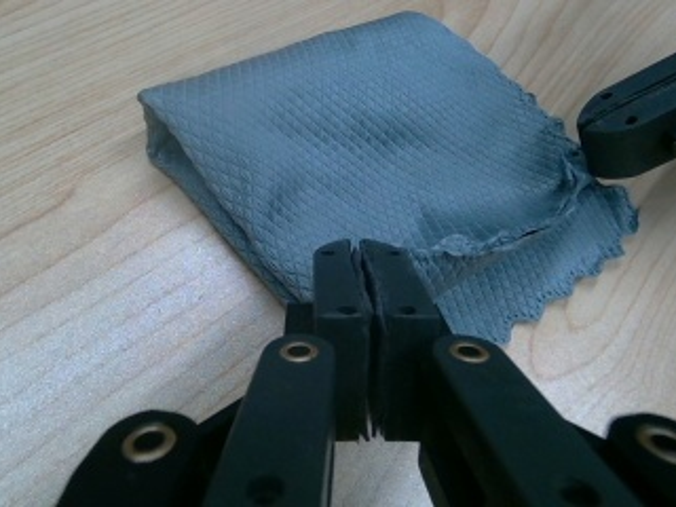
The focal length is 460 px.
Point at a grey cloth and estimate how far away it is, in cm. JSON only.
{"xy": [364, 134], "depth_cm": 13.3}
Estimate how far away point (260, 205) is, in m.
0.108
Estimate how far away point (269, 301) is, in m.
0.115
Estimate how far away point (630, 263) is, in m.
0.150
